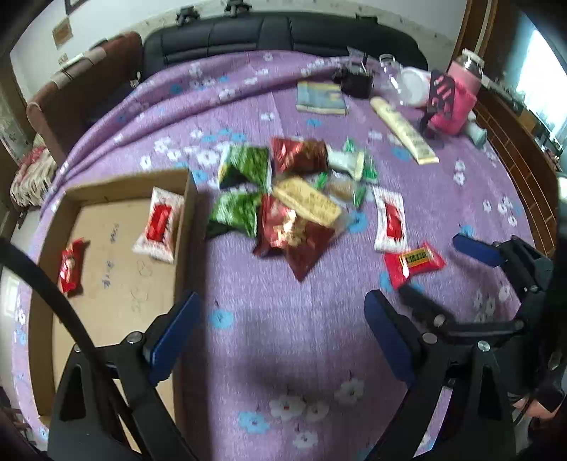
Prompt: How much deeper does pixel (355, 248) sit in the image than pixel (220, 310)?
(A) 1.5 centimeters
(B) 2.8 centimeters
Response: (B) 2.8 centimeters

Prompt: Looking at this photo, what's the depth of pixel (225, 159)?
(A) 21.1 centimeters
(B) 14.9 centimeters
Response: (A) 21.1 centimeters

Prompt: Could you estimate how far pixel (164, 346) is from the camera?
(A) 6.9 centimeters
(B) 3.7 centimeters
Response: (A) 6.9 centimeters

Prompt: Which sits in front relative to the camera, pixel (122, 125) or pixel (399, 376)?
(A) pixel (399, 376)
(B) pixel (122, 125)
Response: (A) pixel (399, 376)

Prompt: distance from camera to pixel (266, 158)?
(A) 10.6 centimeters
(B) 21.1 centimeters
Response: (B) 21.1 centimeters

